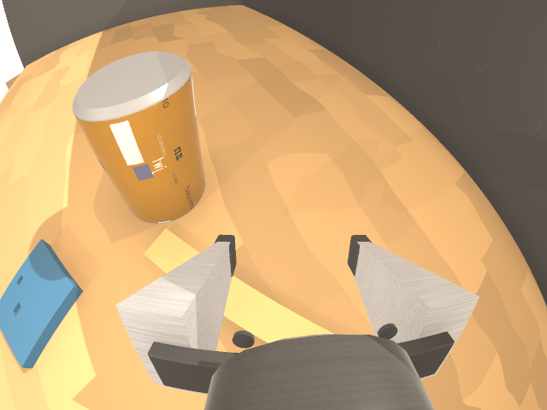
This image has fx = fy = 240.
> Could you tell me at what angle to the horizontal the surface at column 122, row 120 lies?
about 88 degrees
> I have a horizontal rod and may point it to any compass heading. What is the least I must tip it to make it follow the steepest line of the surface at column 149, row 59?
about 0 degrees
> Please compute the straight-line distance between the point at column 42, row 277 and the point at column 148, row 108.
about 162 millimetres
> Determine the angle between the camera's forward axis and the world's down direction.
about 33 degrees
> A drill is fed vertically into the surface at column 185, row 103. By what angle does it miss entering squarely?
about 90 degrees
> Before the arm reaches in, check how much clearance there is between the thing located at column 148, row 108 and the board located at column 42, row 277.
about 76 millimetres
